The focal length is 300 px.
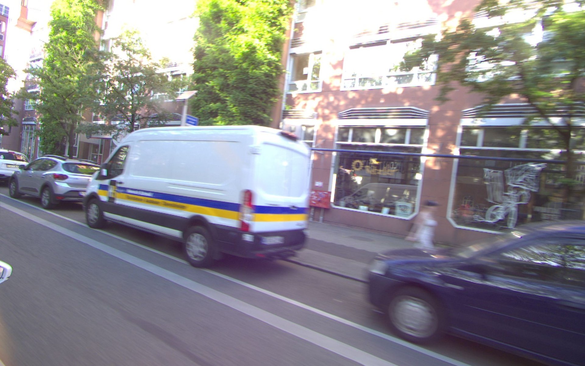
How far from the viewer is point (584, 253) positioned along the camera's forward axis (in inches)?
137

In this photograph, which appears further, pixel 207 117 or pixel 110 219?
pixel 207 117

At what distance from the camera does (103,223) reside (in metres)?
7.05

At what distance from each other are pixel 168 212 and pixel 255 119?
915cm

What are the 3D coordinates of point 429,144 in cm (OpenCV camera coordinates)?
(530, -174, 1174)

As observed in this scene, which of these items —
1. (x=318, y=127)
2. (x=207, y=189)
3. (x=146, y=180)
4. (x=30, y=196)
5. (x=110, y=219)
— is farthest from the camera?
(x=318, y=127)

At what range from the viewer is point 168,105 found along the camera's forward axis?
67.7ft

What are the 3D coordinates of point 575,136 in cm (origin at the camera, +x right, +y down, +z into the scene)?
(703, -132, 750)

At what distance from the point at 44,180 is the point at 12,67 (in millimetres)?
36910

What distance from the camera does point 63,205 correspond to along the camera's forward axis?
412 inches

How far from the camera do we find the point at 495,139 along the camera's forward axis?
1277cm

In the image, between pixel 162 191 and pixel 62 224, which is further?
pixel 62 224

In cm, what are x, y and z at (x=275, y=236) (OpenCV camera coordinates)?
(-31, 73, 506)

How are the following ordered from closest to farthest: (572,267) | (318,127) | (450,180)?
1. (572,267)
2. (450,180)
3. (318,127)

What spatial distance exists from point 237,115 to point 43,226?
8.74 meters

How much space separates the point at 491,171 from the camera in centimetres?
1071

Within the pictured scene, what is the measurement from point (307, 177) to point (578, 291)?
4.19 m

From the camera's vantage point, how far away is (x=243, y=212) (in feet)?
15.4

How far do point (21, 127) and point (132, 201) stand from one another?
4151 cm

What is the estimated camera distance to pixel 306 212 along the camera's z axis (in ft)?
20.0

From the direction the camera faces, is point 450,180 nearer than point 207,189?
No

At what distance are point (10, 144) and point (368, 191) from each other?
44.5 metres

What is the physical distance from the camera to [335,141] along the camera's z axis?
13857 mm
